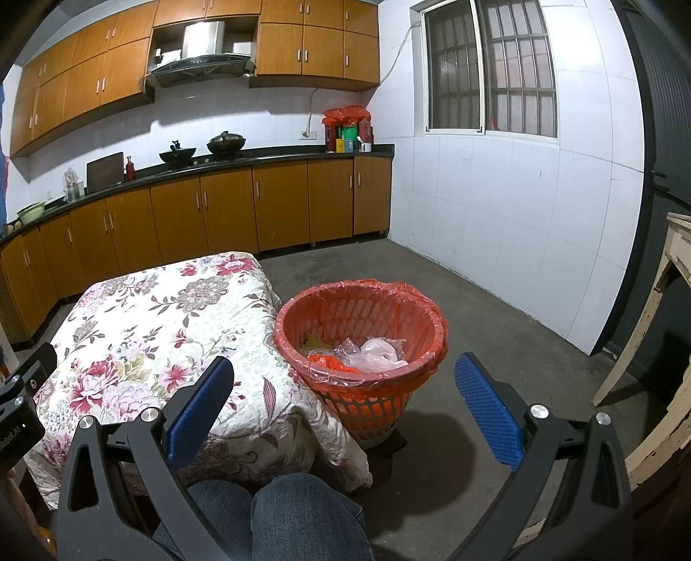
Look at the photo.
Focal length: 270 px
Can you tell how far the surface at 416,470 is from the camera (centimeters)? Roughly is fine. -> That's 60 cm.
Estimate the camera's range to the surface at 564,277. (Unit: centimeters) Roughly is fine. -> About 102 cm.
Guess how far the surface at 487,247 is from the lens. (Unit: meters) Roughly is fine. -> It's about 1.48 m away.
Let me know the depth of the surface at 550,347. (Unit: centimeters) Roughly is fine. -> Around 101 cm.
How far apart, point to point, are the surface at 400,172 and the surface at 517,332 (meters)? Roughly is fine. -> That's roughly 1.56 m.
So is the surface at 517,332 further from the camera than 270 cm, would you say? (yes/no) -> No
